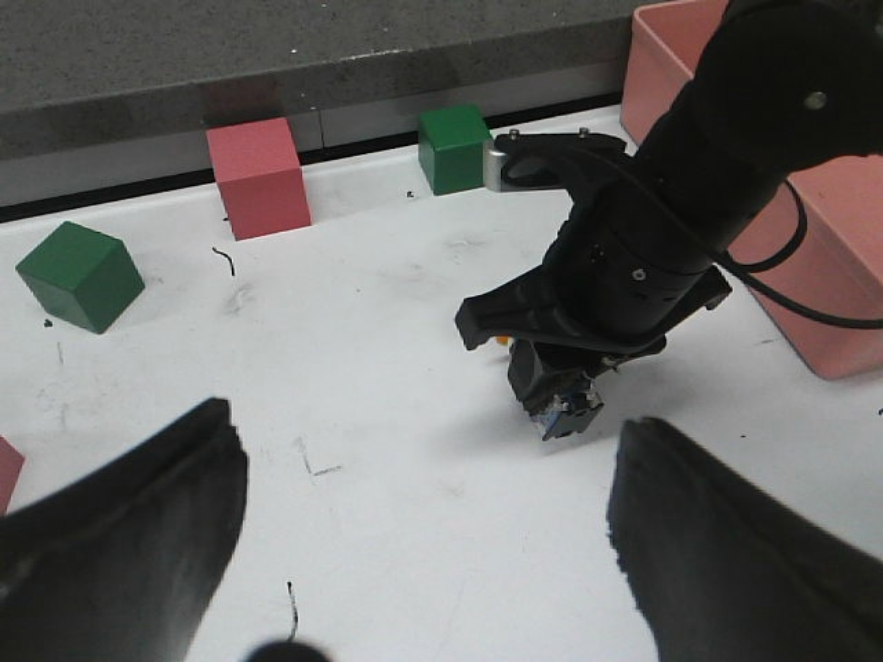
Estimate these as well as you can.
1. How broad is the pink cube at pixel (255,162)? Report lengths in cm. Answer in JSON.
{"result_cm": 5.6}
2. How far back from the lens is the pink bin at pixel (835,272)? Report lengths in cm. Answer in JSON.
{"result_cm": 40.4}
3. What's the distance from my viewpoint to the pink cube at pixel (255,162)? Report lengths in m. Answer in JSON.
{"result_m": 0.479}
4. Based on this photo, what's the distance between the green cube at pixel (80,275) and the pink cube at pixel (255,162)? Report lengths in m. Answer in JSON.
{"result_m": 0.136}
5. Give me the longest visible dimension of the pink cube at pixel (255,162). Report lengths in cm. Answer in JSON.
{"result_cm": 8.1}
